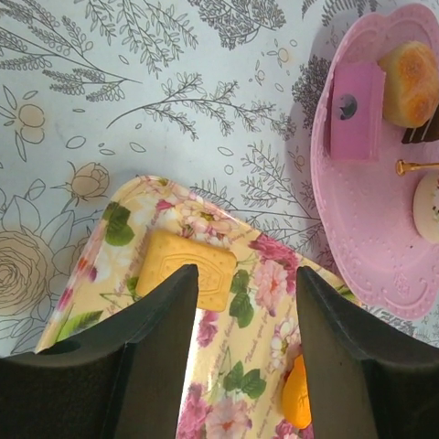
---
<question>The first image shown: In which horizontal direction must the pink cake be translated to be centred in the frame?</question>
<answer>Left.</answer>
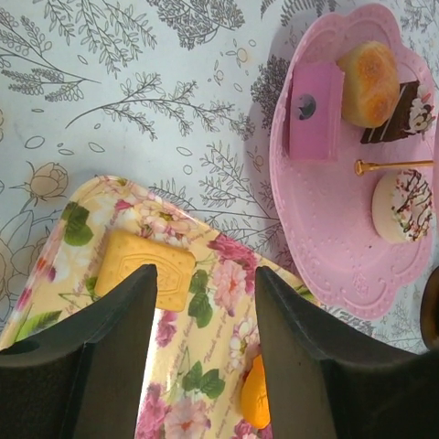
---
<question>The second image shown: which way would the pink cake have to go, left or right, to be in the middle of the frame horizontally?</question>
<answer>Left.</answer>
